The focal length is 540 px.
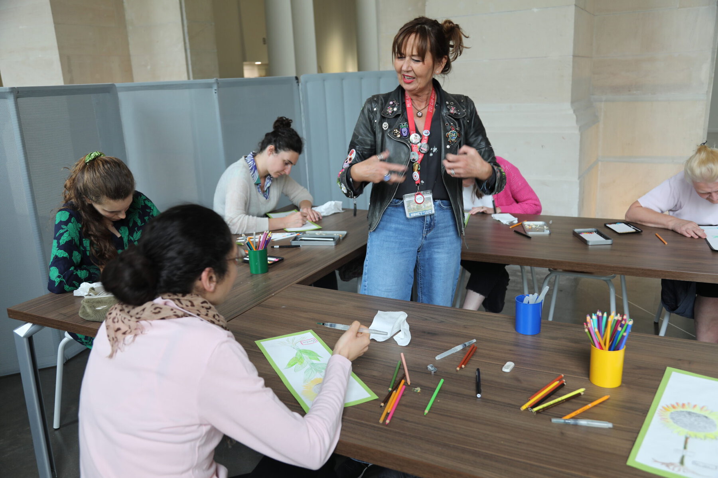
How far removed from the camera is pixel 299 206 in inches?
127

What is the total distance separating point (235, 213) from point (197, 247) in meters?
1.75

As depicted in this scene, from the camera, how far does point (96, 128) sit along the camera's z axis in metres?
3.28

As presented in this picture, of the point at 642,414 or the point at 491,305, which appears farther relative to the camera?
the point at 491,305

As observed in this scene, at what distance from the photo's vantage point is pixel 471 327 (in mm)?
1579

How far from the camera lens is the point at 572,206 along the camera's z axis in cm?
439

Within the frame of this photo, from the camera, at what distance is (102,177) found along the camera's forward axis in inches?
80.2

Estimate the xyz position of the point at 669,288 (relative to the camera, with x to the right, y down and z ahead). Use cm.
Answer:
(146, 23, 253)

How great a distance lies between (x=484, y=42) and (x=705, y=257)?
2.85 metres

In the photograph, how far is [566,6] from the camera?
13.3ft

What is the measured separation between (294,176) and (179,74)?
2627mm

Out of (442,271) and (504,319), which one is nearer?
(504,319)

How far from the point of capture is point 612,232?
2543 millimetres

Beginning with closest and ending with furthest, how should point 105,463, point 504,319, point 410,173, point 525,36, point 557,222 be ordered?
point 105,463, point 504,319, point 410,173, point 557,222, point 525,36

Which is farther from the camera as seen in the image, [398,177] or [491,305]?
[491,305]

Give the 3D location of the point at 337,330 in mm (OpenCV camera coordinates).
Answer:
(-63, 270, 1594)

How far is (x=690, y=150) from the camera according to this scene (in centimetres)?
494

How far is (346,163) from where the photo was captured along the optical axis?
196cm

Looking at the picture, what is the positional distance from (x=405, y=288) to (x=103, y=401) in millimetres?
1193

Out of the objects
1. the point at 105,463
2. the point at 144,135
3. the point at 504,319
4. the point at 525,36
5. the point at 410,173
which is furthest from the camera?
the point at 525,36

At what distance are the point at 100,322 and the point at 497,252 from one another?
1.57m

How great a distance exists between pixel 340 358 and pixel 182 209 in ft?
1.63

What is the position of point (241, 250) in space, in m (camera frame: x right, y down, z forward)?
(-0.50, 0.05, 2.28)
